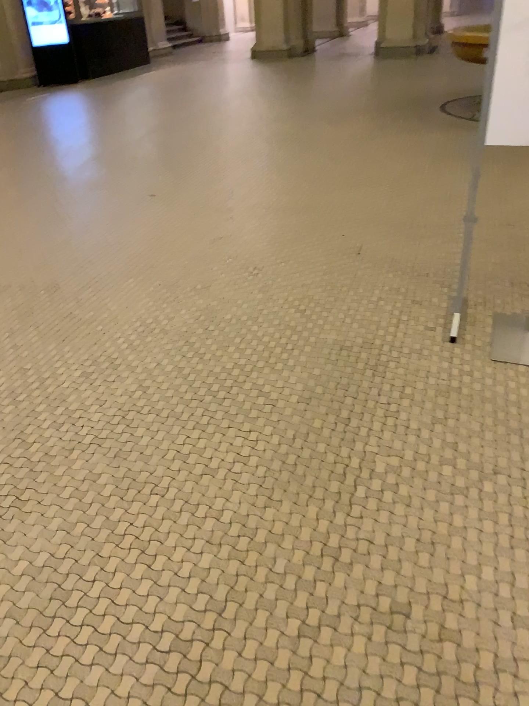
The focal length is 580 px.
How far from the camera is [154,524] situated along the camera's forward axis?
1673 millimetres

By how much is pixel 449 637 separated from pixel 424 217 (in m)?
2.84

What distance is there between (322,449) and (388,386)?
0.43 metres

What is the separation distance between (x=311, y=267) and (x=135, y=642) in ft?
7.13

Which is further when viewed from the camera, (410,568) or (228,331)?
(228,331)

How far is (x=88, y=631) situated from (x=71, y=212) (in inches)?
132

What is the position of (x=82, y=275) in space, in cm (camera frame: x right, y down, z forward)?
(-100, -38, 323)

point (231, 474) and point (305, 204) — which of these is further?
point (305, 204)

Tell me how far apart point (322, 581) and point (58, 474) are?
92 centimetres

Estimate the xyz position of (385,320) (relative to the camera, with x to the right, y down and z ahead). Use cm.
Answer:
(55, -11, 261)

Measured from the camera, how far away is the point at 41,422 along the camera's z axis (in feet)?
6.93

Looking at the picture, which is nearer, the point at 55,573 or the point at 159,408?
the point at 55,573

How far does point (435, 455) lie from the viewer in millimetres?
1854

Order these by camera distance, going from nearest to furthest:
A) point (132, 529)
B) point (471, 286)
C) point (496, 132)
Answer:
1. point (132, 529)
2. point (496, 132)
3. point (471, 286)

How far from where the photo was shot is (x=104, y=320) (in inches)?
109

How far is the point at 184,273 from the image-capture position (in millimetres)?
3182

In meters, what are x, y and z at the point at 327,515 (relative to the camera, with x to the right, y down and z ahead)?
(0.18, 0.49, 1.66)

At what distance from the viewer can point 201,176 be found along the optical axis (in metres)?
4.68

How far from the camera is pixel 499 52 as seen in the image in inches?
81.2

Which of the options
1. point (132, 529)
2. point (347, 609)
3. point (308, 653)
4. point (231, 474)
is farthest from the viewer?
point (231, 474)

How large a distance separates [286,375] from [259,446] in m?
0.43

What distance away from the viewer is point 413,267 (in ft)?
10.1

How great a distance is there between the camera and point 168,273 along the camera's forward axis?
319 centimetres
